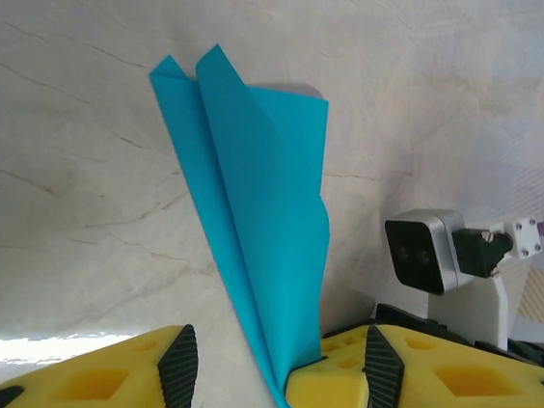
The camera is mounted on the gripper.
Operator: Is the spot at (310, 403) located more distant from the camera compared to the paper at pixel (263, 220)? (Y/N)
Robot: Y
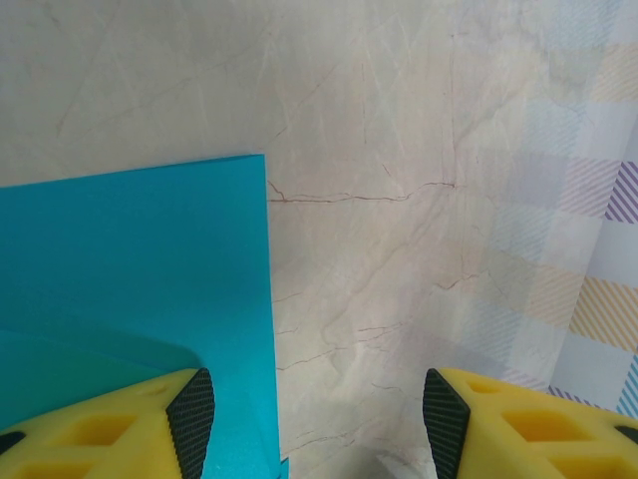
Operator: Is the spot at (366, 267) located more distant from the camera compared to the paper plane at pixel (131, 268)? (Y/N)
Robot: Y
